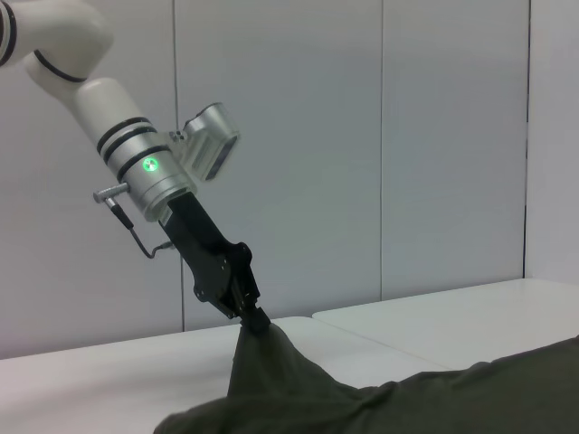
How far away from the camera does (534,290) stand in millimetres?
1143

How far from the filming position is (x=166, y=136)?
58.2cm

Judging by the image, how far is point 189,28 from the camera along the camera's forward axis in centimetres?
84.9

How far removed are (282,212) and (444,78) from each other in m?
0.455

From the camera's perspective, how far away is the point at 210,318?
90.4 cm

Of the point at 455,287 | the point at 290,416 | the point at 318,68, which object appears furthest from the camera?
the point at 455,287

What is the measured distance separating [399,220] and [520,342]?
373 millimetres

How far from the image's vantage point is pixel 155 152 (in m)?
0.554

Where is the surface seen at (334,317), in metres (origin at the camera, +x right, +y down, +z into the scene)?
(0.067, 0.171, 0.938)

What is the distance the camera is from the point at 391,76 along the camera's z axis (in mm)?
1049

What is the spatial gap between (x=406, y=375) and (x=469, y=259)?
611 mm

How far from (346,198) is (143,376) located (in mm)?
508

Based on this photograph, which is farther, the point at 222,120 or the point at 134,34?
the point at 134,34

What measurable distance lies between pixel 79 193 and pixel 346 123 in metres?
0.478

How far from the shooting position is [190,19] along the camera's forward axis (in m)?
0.848

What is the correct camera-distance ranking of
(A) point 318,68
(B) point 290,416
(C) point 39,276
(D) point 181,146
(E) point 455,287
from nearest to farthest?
1. (B) point 290,416
2. (D) point 181,146
3. (C) point 39,276
4. (A) point 318,68
5. (E) point 455,287

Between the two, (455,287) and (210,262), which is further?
(455,287)

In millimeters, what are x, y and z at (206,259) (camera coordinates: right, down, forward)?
(-89, 42, 551)

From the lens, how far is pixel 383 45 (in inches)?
40.68

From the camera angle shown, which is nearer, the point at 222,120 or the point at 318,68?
the point at 222,120

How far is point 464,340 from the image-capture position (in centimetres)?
79.2

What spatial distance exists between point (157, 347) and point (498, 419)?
0.467 m

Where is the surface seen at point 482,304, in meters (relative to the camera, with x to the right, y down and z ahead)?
(0.350, 0.161, 1.029)
